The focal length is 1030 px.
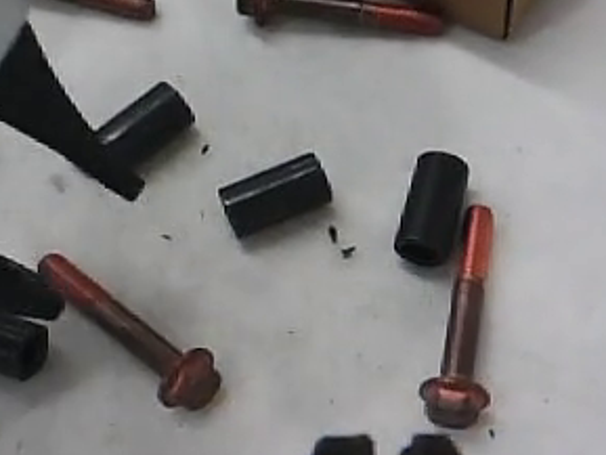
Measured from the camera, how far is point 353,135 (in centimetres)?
35.2

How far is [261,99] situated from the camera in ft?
1.190

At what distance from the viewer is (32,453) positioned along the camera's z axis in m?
0.309

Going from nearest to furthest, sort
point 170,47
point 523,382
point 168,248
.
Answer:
point 523,382
point 168,248
point 170,47

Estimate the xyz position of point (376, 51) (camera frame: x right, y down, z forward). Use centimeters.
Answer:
(2.6, -6.3, 36.7)

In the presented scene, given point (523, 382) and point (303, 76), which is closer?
point (523, 382)

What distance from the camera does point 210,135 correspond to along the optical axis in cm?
35.8

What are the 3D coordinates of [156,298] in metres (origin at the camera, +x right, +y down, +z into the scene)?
(-0.046, 0.023, 0.330)

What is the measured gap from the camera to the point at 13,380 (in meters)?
0.322

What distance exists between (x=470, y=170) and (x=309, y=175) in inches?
2.19

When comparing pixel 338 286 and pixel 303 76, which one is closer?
pixel 338 286

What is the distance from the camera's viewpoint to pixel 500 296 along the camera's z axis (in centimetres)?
31.6

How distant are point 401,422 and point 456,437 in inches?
0.65

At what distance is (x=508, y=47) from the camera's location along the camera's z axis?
362 millimetres

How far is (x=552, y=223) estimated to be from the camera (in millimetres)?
327

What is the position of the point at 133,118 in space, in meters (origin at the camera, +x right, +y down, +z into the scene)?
(-0.056, -0.036, 0.346)

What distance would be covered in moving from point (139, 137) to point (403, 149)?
88mm

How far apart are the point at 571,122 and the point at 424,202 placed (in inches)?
2.57

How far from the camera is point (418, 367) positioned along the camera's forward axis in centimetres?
30.8

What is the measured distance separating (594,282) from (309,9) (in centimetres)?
13.9

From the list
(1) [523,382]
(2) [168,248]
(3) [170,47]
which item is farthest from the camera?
(3) [170,47]

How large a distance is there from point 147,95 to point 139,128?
0.013m

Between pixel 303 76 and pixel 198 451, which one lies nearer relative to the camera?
pixel 198 451
